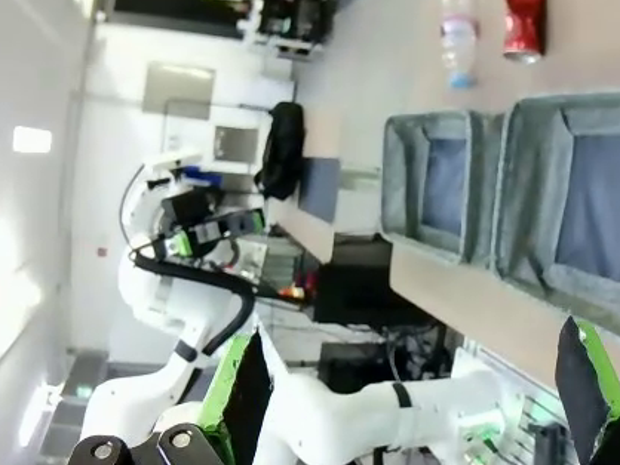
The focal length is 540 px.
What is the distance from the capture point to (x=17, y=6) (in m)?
3.114

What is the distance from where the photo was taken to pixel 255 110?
546.2 cm

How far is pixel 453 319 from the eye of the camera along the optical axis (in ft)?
2.795

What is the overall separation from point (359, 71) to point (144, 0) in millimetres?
2640

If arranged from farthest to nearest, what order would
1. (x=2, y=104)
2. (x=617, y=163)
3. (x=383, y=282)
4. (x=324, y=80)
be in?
(x=324, y=80)
(x=2, y=104)
(x=383, y=282)
(x=617, y=163)

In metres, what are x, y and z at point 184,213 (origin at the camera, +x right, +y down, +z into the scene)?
(-0.168, -0.023, 0.717)

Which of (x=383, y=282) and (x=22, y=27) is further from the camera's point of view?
(x=22, y=27)

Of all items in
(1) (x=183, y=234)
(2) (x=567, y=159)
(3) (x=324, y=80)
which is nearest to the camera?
(2) (x=567, y=159)

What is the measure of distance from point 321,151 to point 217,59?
374.8 centimetres

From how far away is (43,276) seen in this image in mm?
4394

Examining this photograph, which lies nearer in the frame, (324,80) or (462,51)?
(462,51)

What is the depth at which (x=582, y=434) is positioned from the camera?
4.25 inches

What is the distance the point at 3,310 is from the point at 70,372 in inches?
64.18

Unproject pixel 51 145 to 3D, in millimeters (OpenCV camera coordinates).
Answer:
(-2276, -717, 4361)

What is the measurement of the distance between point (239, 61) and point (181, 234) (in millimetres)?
5040

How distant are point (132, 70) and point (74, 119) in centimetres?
77.5

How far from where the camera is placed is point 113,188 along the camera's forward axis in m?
5.302

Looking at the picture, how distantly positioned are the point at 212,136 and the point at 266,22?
1.360m

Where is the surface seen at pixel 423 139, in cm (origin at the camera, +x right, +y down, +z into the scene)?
(20.2, -16.6, 95.3)

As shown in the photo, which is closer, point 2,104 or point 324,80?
point 2,104

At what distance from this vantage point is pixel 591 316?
0.487 meters

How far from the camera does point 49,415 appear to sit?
4.144m

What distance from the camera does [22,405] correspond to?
365.4 centimetres
